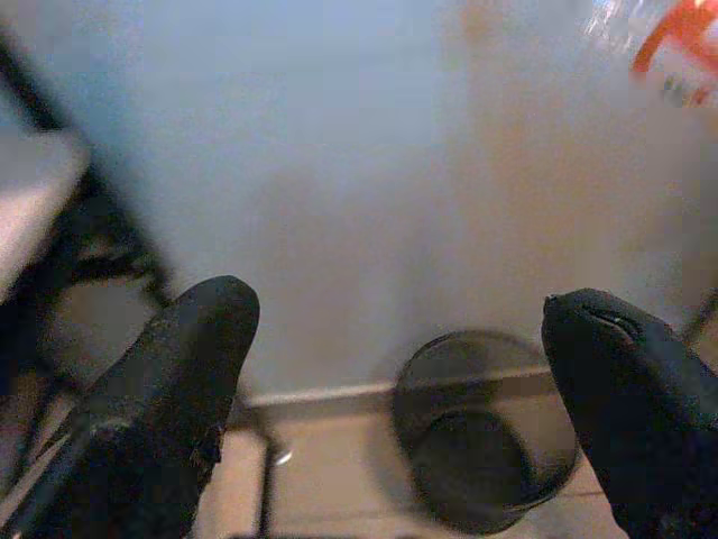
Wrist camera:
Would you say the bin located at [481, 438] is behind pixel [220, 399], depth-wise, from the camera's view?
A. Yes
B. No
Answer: A
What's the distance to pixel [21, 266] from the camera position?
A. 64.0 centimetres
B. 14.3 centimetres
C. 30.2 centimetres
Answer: C
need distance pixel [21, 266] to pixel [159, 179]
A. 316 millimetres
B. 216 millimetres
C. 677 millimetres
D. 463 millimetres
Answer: B
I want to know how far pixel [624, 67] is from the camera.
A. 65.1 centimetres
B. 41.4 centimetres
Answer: B
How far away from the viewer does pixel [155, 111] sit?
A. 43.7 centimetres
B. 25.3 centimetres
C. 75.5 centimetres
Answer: A
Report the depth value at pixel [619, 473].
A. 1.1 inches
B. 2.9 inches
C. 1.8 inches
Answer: B
